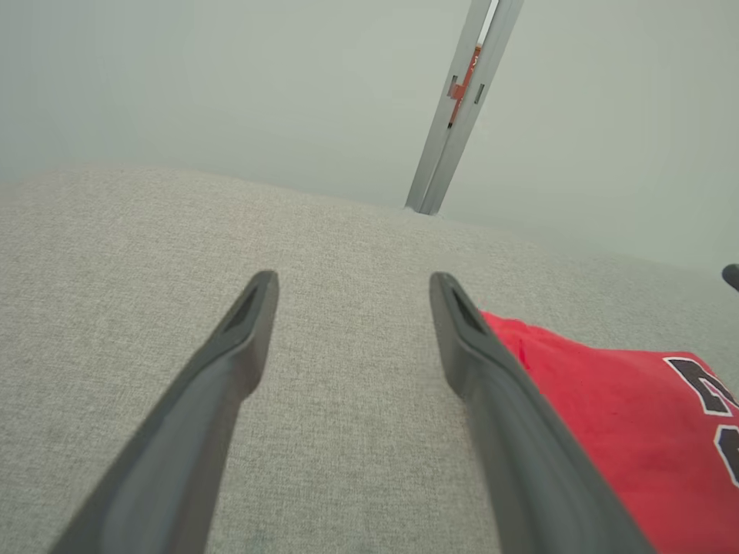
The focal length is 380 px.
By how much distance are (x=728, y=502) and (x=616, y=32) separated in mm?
709

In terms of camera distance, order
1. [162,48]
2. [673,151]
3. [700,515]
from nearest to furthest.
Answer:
[700,515] < [162,48] < [673,151]

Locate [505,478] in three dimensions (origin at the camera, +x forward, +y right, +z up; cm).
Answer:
(6.4, 2.3, -3.3)

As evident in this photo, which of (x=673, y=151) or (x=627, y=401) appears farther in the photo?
(x=673, y=151)

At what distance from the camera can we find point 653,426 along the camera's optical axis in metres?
0.22

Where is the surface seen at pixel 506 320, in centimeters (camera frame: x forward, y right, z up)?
(27.1, 9.6, -3.0)

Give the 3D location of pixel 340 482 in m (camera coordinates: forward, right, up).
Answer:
(0.193, -0.015, -0.105)

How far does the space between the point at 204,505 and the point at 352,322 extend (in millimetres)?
218

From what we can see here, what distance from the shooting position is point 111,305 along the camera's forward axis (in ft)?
0.78

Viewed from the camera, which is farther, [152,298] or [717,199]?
[717,199]

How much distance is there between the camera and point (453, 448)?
0.22m

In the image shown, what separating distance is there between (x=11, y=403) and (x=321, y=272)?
212 millimetres

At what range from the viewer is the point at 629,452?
0.21m

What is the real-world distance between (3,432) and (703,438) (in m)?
0.38

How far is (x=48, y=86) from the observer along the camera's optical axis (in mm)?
605

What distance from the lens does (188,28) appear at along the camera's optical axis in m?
0.57

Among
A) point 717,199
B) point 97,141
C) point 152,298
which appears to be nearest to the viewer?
point 152,298

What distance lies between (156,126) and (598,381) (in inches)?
30.30

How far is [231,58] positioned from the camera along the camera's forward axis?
0.60m

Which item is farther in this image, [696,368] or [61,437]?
[696,368]

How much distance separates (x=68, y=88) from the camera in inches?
24.02

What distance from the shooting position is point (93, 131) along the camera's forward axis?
2.163ft

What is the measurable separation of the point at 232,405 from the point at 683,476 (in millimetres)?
252
